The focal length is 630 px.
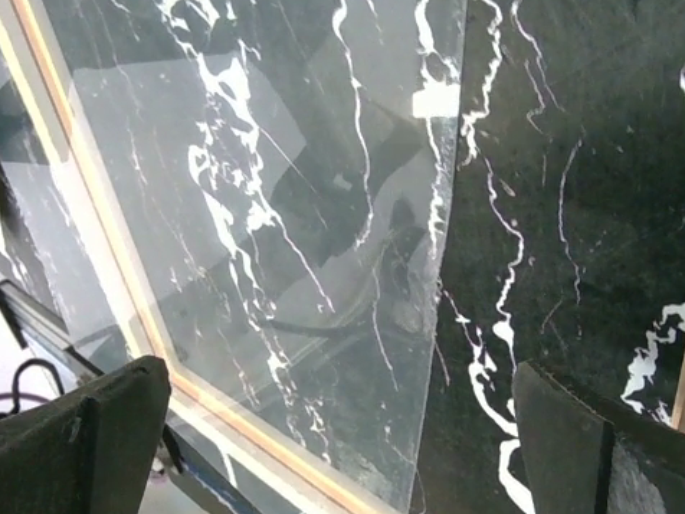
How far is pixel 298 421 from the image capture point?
0.32 meters

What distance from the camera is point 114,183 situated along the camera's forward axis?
341 mm

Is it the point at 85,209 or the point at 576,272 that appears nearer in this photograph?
the point at 576,272

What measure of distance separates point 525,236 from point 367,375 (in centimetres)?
10.8

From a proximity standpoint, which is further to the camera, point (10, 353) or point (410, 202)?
point (10, 353)

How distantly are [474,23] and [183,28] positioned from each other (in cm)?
12.3

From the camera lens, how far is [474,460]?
22.0cm

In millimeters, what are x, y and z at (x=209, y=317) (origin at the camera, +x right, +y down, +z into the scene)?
(-70, 32, 333)

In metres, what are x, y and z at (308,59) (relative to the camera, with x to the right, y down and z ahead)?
(-0.010, -0.058, 0.188)

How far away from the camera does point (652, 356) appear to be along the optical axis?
14.6 centimetres

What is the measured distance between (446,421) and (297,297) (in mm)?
79

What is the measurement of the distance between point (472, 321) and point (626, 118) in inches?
3.14

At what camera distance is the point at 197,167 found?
26.6 cm

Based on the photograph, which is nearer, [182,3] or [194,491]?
[182,3]

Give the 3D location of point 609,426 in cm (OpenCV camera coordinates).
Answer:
(4.1, 2.6, 9.2)

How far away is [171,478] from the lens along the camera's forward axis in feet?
1.95

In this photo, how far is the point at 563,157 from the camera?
0.462 feet

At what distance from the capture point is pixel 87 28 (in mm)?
280

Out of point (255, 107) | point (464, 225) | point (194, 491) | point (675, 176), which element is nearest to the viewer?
point (675, 176)

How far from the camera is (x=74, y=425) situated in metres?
0.10

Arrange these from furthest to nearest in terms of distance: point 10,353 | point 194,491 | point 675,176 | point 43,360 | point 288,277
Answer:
point 10,353 → point 43,360 → point 194,491 → point 288,277 → point 675,176

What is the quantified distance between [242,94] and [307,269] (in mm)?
68
